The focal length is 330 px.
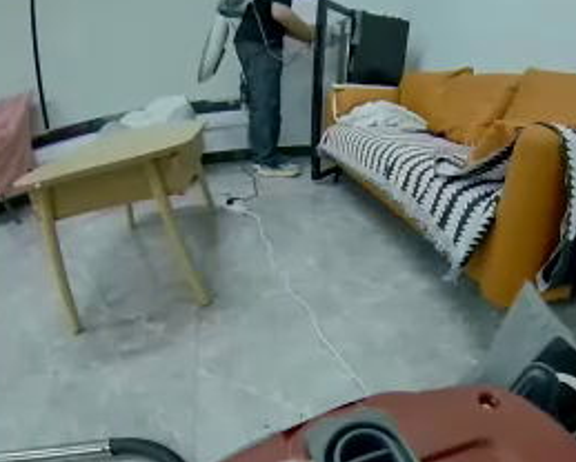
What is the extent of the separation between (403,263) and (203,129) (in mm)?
916

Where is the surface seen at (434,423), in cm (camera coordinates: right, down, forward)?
(6.5, 8.8, 12.8)

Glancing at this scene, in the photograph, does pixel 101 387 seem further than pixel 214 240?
No

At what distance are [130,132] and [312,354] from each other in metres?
1.261

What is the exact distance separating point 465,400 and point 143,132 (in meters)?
1.491

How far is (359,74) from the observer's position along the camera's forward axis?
7.316ft

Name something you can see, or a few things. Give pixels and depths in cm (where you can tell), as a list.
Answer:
- wooden table [121, 176]: 88.5 cm
- person [276, 21]
- orange sofa [552, 143]: 49.8 cm

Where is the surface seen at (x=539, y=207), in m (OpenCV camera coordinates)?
(0.465, -0.075, 0.541)

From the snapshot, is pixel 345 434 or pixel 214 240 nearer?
pixel 345 434

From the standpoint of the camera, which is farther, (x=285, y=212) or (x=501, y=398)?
(x=285, y=212)

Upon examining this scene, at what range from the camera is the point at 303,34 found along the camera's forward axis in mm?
2207

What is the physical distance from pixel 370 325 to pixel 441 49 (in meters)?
1.992

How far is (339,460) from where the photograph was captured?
0.281ft

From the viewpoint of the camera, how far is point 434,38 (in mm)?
2095

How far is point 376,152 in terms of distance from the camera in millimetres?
1292

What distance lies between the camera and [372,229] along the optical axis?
147.5 centimetres

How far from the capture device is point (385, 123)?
5.406ft

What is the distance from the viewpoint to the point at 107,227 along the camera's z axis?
6.050 feet
